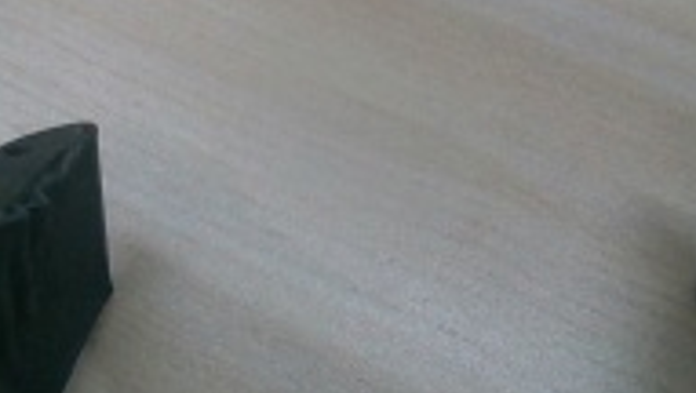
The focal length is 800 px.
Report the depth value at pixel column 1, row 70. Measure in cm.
Roughly 11.8 cm from the viewpoint.

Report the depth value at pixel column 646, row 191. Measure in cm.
Roughly 11.2 cm from the viewpoint.

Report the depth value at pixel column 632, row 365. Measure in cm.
Roughly 10.3 cm from the viewpoint.

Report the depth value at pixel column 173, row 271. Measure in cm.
Roughly 10.7 cm from the viewpoint.

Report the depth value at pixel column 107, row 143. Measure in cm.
Roughly 11.4 cm from the viewpoint.

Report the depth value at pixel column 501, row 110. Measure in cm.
Roughly 11.7 cm from the viewpoint.

